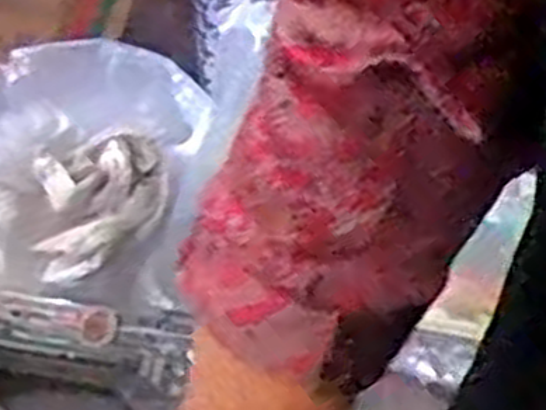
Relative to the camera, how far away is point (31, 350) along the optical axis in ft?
1.800

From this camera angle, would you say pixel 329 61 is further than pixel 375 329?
No

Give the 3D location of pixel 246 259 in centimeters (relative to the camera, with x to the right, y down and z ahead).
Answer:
(-0.8, 1.6, 31.4)

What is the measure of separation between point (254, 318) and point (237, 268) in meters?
0.015

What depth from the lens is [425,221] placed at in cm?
31.1

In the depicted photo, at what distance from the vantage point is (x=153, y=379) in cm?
54.9

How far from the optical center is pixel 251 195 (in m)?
0.309

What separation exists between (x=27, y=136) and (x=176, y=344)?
0.137m

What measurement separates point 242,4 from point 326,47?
26.0cm

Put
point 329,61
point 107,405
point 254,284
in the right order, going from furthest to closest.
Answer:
point 107,405
point 254,284
point 329,61

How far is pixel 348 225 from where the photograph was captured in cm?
29.9

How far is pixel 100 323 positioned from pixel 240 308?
0.244 meters

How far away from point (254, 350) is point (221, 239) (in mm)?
34

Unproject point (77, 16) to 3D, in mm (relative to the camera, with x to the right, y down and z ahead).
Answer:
(-100, -97, 556)

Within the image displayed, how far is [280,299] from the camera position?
308mm

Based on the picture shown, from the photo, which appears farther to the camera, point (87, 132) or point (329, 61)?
point (87, 132)

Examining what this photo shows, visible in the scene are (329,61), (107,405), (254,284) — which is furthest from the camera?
(107,405)

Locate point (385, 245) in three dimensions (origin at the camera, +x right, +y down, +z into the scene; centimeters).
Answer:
(3.2, 1.1, 30.6)

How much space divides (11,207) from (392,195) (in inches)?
11.21

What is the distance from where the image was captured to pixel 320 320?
12.14 inches

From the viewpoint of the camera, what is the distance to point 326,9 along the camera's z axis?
28.5 cm

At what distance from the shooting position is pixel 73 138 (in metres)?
0.588
